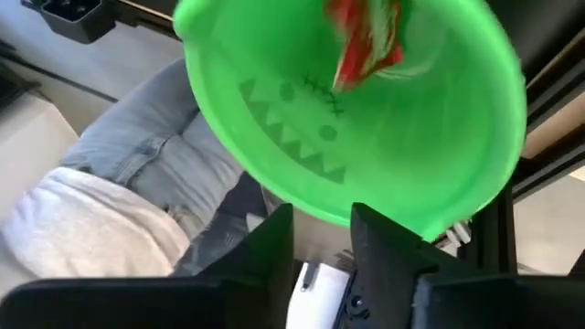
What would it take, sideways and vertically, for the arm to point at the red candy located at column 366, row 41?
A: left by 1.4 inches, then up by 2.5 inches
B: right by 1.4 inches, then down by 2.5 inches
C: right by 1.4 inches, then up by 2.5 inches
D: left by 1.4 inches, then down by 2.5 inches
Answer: C: right by 1.4 inches, then up by 2.5 inches
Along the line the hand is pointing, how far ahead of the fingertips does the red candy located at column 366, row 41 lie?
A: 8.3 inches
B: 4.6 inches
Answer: B: 4.6 inches
